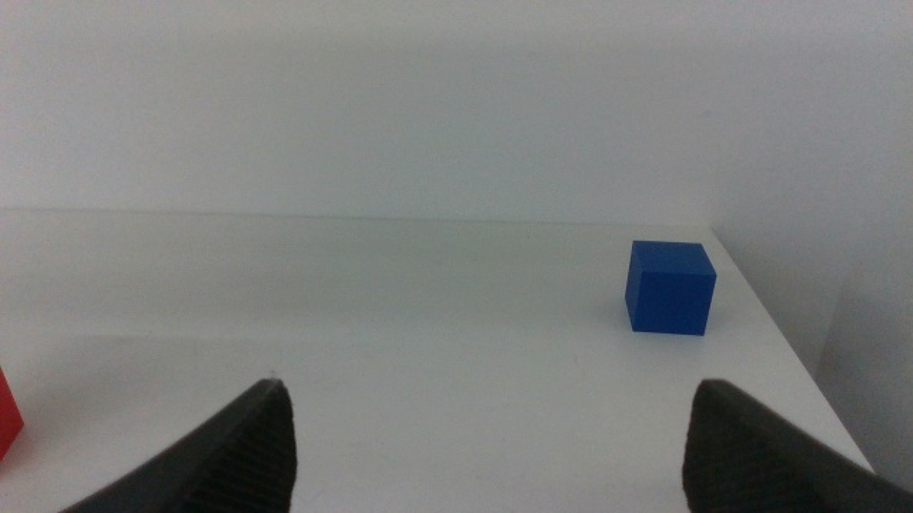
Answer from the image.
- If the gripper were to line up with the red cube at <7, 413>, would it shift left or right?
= left
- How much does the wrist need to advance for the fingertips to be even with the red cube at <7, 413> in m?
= 0.202
